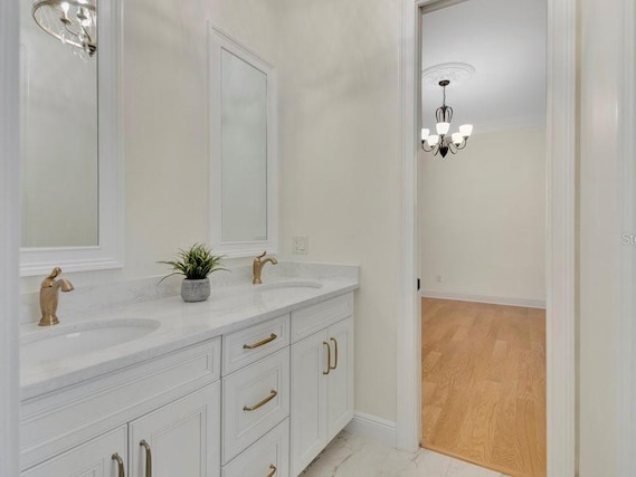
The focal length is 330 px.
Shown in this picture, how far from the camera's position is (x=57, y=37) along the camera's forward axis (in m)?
1.28

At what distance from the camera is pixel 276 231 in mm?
2223

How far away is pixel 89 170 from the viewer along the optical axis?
135cm

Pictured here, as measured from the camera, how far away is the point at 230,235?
1.93 metres

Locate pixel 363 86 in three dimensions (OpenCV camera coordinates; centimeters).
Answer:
(27, -89, 192)

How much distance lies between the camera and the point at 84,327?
1.16 m

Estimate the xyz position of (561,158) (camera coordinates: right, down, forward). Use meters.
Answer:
(1.05, -0.35, 1.38)

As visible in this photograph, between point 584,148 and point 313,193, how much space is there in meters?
1.37

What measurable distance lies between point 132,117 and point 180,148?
238mm

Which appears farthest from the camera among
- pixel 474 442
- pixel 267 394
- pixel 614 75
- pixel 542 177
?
pixel 542 177

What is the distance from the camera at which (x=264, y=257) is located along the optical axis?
83.5 inches

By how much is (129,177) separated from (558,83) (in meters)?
1.88

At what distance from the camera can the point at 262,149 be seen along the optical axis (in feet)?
7.06

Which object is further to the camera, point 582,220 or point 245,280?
point 245,280

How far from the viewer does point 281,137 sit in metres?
2.23

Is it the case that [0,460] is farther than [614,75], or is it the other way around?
[614,75]

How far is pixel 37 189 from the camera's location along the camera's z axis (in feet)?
4.05

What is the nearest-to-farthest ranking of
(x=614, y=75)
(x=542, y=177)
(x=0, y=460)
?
(x=0, y=460), (x=614, y=75), (x=542, y=177)

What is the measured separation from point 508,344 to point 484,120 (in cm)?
325

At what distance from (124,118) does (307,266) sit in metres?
1.22

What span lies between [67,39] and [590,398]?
7.83ft

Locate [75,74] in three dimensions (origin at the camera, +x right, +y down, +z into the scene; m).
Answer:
(-0.93, -0.63, 1.32)

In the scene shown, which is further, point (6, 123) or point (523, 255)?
point (523, 255)
